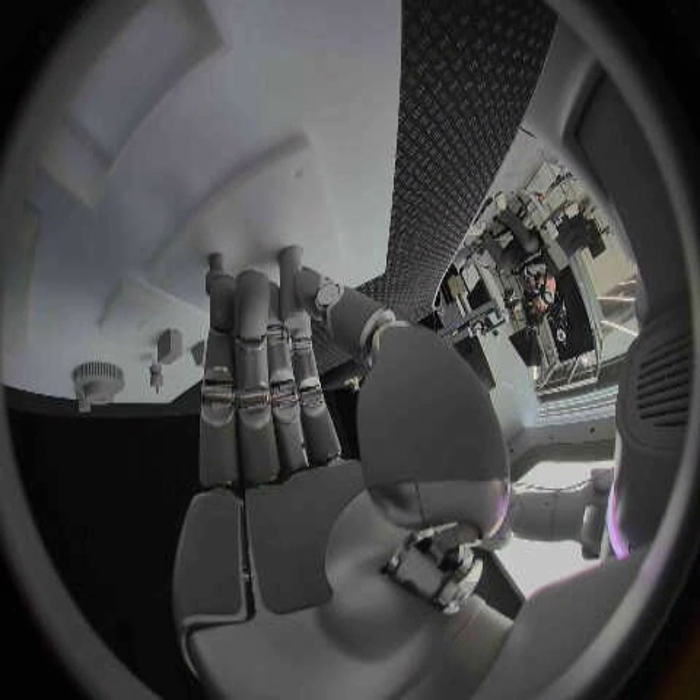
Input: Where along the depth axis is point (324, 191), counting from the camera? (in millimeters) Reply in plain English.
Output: The camera is separated from point (324, 191) by 100 millimeters.
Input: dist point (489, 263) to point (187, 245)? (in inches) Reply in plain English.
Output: The estimated distance from point (187, 245) to point (489, 263) is 127.3 inches.
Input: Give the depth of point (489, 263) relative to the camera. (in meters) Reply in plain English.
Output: In this image, the depth of point (489, 263) is roughly 2.273 meters.
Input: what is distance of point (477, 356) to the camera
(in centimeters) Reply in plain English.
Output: The camera is separated from point (477, 356) by 108.3 centimeters.
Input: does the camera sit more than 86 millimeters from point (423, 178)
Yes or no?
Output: yes
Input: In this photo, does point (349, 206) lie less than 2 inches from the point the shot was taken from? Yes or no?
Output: no
